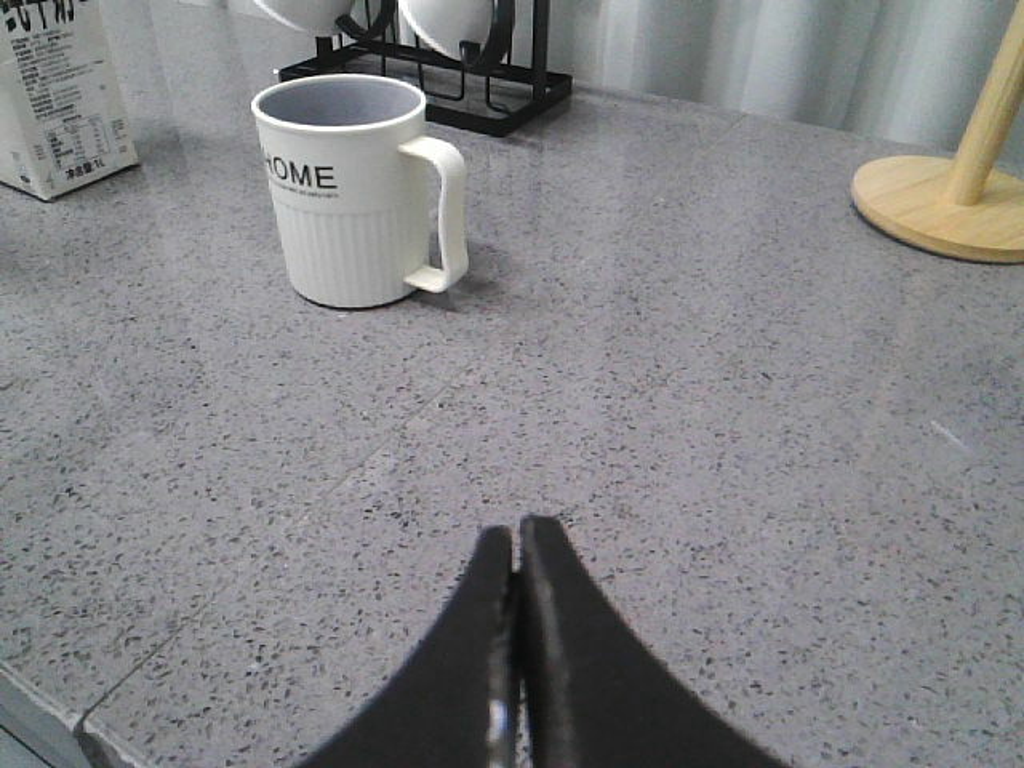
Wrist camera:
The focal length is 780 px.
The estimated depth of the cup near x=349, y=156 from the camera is 34cm.
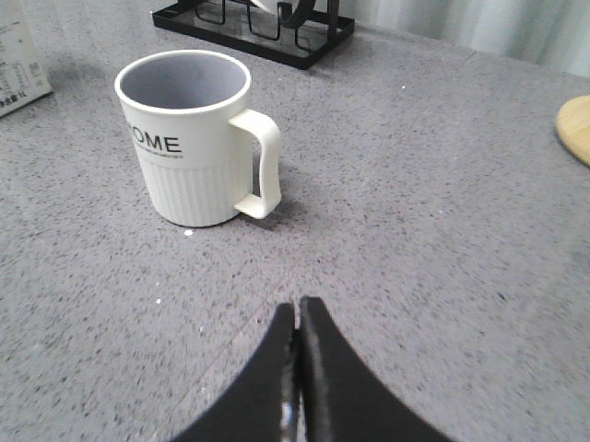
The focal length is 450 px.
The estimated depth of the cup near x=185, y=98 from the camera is 31cm.
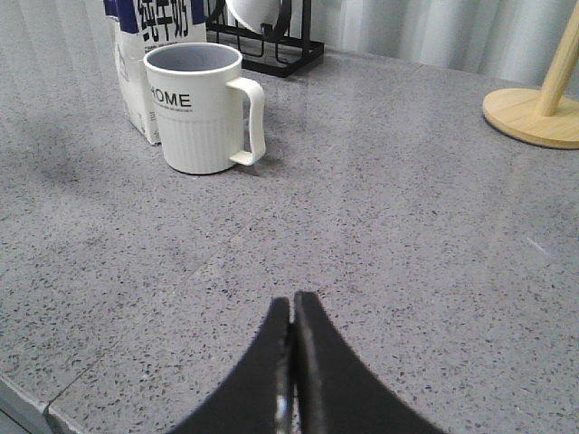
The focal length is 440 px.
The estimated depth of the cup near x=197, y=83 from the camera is 34cm.
